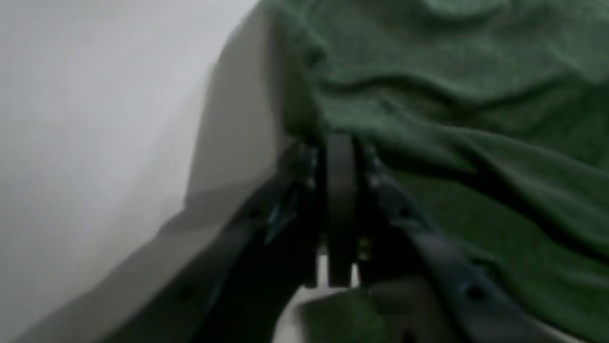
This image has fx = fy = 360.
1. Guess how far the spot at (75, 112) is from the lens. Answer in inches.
About 5.4 inches
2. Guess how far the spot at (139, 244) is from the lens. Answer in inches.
About 5.3 inches
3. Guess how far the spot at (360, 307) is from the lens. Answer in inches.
About 5.9 inches
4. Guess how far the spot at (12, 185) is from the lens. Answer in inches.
About 5.0 inches
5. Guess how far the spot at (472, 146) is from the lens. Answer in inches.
About 6.9 inches
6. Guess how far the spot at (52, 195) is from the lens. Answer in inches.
About 5.1 inches
